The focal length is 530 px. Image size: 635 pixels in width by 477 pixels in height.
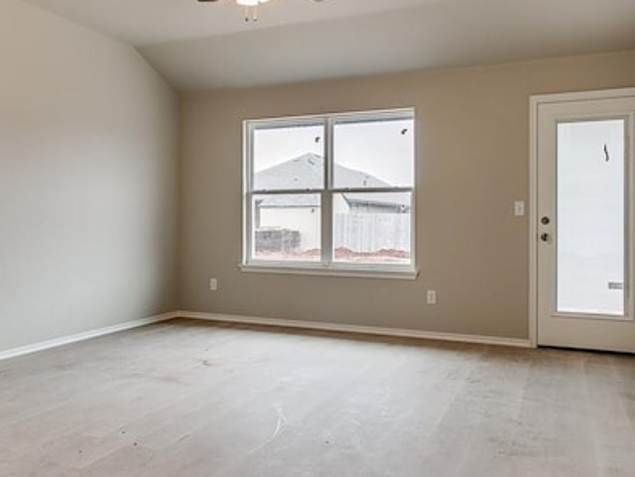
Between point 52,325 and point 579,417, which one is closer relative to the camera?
point 579,417

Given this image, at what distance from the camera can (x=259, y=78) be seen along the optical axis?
5.29 meters

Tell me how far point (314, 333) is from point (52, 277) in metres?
2.25

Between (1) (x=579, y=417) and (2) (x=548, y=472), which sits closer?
(2) (x=548, y=472)

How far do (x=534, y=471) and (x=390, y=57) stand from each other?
353 centimetres

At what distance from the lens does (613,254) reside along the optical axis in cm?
408

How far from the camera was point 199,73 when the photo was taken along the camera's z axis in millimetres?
5381

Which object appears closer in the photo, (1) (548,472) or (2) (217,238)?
(1) (548,472)

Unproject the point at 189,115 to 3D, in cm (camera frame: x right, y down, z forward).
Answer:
(-136, -132, 578)

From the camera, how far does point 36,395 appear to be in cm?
327

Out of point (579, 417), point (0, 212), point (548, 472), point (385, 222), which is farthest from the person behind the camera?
point (385, 222)

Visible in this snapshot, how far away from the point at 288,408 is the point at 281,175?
2.95 m

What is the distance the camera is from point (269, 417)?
9.37 ft

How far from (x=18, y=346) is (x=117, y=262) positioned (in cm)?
114

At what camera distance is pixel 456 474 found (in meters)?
2.17

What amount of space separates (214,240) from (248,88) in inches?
63.6

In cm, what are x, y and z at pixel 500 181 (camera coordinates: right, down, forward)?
(156, -48, 442)

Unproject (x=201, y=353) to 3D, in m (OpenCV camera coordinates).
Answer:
(-0.90, 0.90, 4.26)

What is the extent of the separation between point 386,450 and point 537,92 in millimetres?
3235

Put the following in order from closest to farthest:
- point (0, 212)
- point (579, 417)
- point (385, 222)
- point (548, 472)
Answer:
1. point (548, 472)
2. point (579, 417)
3. point (0, 212)
4. point (385, 222)

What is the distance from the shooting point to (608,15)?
370 cm

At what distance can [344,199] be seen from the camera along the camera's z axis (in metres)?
5.18

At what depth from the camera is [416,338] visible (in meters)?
4.67
